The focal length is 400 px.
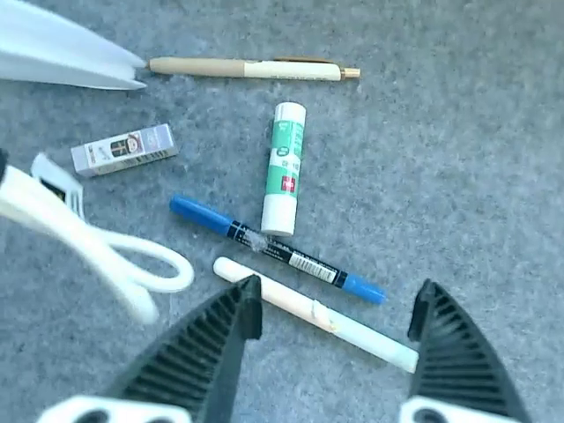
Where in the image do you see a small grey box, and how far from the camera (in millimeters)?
(123, 149), 242 millimeters

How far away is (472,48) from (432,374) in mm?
264

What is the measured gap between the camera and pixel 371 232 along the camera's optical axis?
250 mm

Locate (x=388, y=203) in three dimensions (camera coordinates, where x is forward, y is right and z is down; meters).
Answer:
(0.254, 0.061, -0.006)

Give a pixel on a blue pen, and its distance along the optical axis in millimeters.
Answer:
(277, 251), 236 millimeters

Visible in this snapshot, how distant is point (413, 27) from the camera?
0.28 meters

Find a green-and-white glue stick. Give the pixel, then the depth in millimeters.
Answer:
(285,167), 239 millimeters

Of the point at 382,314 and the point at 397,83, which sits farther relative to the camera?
the point at 397,83

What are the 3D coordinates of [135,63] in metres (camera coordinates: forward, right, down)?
(0.269, -0.106, -0.100)

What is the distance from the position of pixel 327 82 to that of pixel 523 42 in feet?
0.47

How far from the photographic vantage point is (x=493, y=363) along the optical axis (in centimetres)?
8.9

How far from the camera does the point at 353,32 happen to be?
28.2cm

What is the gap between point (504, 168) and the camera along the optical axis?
26.1cm

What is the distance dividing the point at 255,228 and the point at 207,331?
0.496ft

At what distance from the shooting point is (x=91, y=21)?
27.7 cm

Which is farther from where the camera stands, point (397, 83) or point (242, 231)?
point (397, 83)

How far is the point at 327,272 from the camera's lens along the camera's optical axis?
235 mm

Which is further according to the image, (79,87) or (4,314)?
(79,87)

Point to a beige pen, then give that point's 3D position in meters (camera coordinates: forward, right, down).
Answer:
[251,67], at (0.265, -0.027, -0.096)

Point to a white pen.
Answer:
[318,312]

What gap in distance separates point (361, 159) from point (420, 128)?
46 mm

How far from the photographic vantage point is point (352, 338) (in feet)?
0.75
